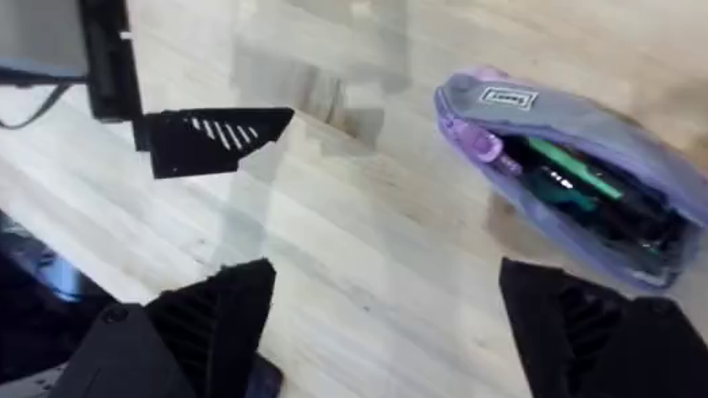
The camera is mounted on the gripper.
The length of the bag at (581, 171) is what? 22.4 centimetres
